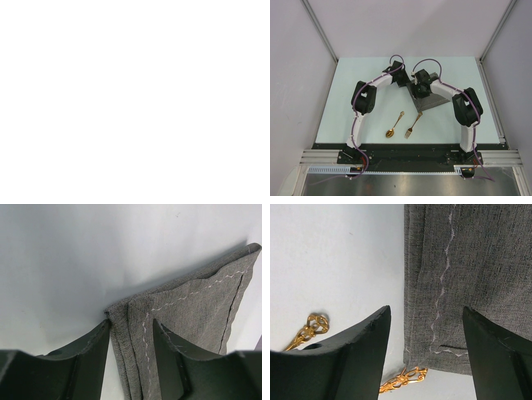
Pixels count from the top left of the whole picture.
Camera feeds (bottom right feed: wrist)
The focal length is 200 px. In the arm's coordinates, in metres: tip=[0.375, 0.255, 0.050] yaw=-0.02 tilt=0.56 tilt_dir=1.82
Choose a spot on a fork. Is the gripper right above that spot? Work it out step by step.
Fork: pixel (402, 379)
Where the gripper would land: (429, 295)
Gap right in the picture ≈ -0.034 m
Gap up in the picture ≈ -0.113 m
Picture right, in the arm's axes = (cos(yaw), sin(yaw)) = (cos(-0.02), sin(-0.02)) = (1.000, -0.020)
Picture up, in the arm's axes = (-sin(yaw), cos(yaw)) = (0.020, 1.000)
Move = gap right × picture right + gap up × picture up = -0.034 × (1.000, -0.020) + (-0.113) × (0.020, 1.000) = (-0.036, -0.112) m
New position = tip + move = (0.375, 0.255) + (-0.036, -0.112) = (0.339, 0.143) m
Distance to move = √((-0.036)² + (-0.112)²) = 0.118 m
Lined up (within 0.02 m)? 0.118 ≥ 0.02, so no
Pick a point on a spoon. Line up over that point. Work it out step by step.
Spoon: pixel (309, 330)
Where the gripper would land: (429, 295)
Gap right in the picture ≈ -0.138 m
Gap up in the picture ≈ -0.056 m
Picture right, in the arm's axes = (cos(yaw), sin(yaw)) = (cos(-0.02), sin(-0.02)) = (1.000, -0.020)
Picture up, in the arm's axes = (-sin(yaw), cos(yaw)) = (0.020, 1.000)
Move = gap right × picture right + gap up × picture up = -0.138 × (1.000, -0.020) + (-0.056) × (0.020, 1.000) = (-0.139, -0.053) m
New position = tip + move = (0.375, 0.255) + (-0.139, -0.053) = (0.236, 0.202) m
Distance to move = √((-0.139)² + (-0.053)²) = 0.149 m
Already lined up (within 0.02 m)? 0.149 ≥ 0.02, so no
